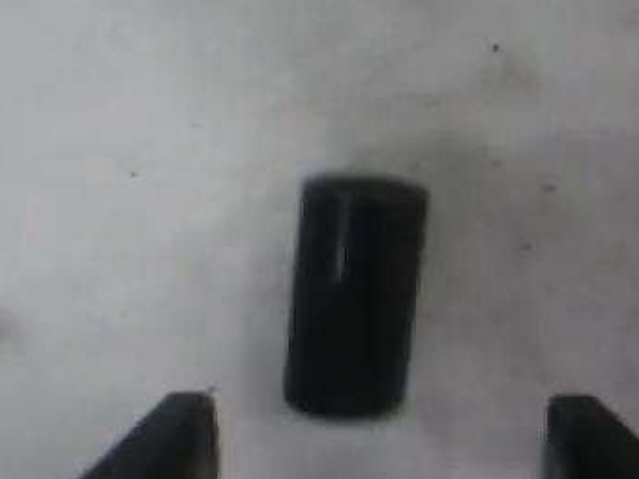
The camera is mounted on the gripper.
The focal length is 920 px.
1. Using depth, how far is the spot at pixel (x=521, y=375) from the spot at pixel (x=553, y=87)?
2.0 inches
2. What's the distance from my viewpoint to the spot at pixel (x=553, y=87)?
5.4 inches
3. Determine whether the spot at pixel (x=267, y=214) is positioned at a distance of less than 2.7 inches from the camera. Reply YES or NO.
NO
